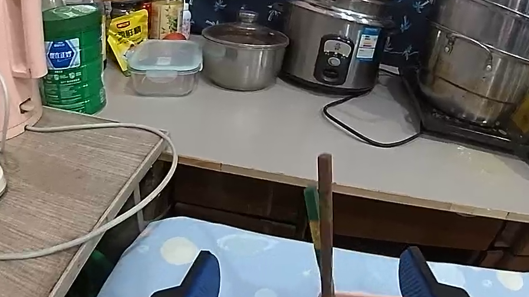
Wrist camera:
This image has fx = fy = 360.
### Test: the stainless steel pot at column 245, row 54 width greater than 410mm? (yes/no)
no

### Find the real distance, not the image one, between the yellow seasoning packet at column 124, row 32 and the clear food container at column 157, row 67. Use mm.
208mm

